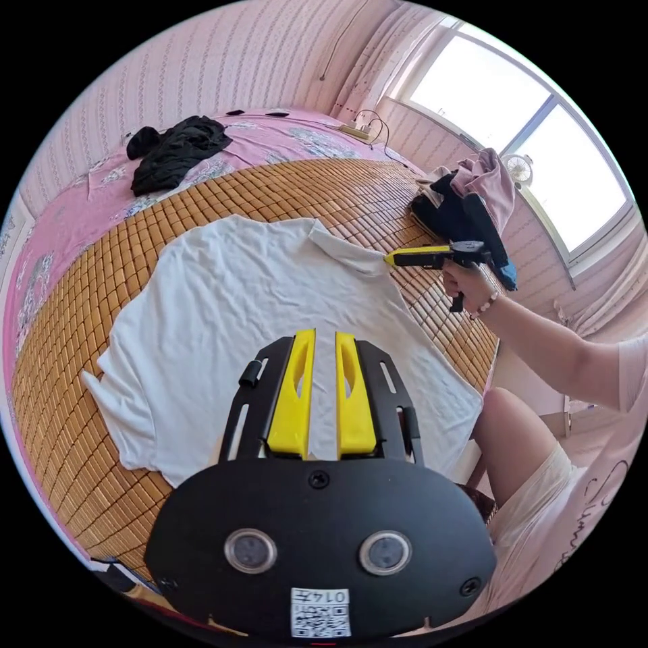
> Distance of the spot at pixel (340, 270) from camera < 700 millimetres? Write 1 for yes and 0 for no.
1
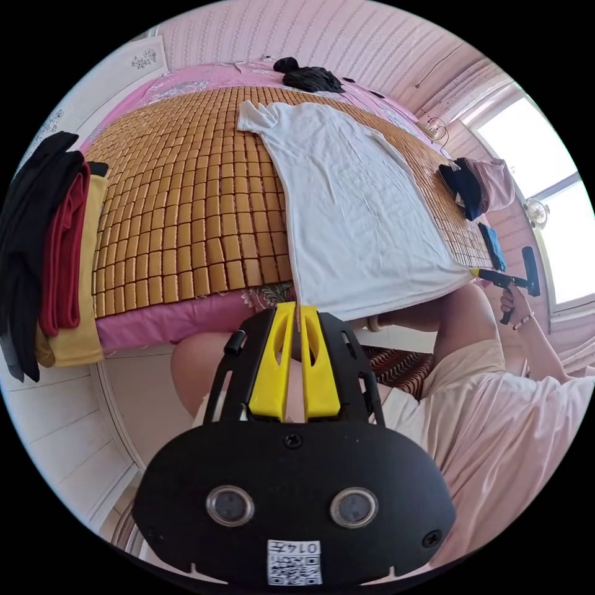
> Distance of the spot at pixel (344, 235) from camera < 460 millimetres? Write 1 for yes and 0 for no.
1
